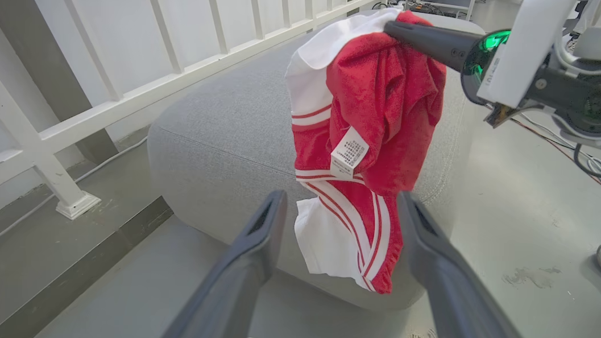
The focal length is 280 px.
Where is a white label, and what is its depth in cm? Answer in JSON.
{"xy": [349, 153], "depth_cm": 22.1}
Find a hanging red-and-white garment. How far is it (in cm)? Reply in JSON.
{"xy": [389, 102], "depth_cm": 21.7}
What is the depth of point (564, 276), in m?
0.630
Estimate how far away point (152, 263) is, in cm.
61.6
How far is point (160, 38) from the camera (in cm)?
90.7
